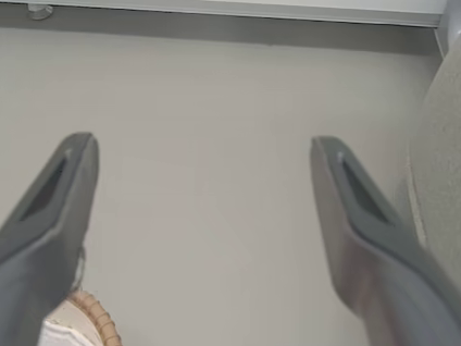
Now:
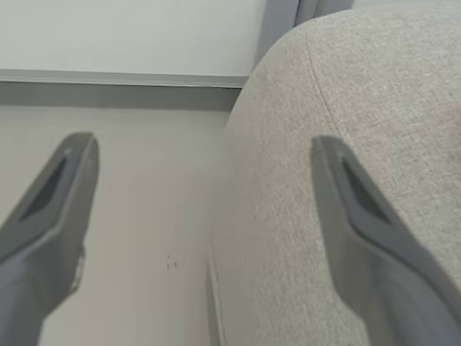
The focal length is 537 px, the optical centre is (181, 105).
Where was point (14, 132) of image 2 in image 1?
[182, 64]
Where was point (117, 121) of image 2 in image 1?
[287, 58]
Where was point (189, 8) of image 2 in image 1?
out of view
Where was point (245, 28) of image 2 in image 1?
out of view
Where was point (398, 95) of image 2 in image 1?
out of view
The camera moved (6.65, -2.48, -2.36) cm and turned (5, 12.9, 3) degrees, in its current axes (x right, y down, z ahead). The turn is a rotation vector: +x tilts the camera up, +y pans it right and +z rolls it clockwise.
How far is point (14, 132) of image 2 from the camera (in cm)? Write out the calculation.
Match in image 1: (182, 64)
Lens distortion: small
Without the rotation = (182, 64) rotated by (-5, -12.9, -3) degrees = (58, 114)
Parallax in x = 58 - 14 = 44 px
Pixels from centre = 58 - 181 = -123 px
Depth = (focal length * move right - pixels from centre * move ahead) / parallax = (537 * 6.65 - (-123) * (-2.36)) / 44 = (3571.05 - 290.28) / 44 = 3280.77 / 44 = 74.6 cm
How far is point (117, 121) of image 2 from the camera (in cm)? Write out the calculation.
Match in image 1: (287, 58)
Lens distortion: small
Without the rotation = (287, 58) rotated by (-5, -12.9, -3) degrees = (163, 103)
Parallax in x = 163 - 117 = 46 px
Pixels from centre = 163 - 181 = -18 px
Depth = (focal length * move right - pixels from centre * move ahead) / parallax = (537 * 6.65 - (-18) * (-2.36)) / 46 = (3571.05 - 42.48) / 46 = 3528.57 / 46 = 76.7 cm
